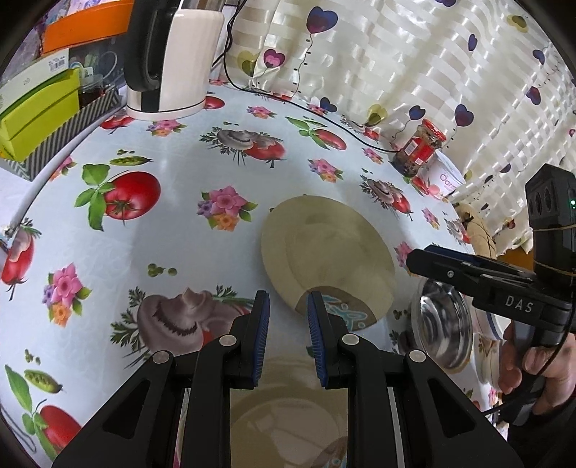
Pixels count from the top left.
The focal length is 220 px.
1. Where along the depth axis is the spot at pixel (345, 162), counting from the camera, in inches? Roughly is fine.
14 inches
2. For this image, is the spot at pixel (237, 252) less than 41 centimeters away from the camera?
yes
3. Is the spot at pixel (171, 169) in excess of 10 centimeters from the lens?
yes
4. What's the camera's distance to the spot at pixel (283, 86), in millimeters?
416 millimeters
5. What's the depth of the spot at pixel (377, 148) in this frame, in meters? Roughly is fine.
0.43 meters
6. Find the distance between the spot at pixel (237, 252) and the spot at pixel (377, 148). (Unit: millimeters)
408 millimeters
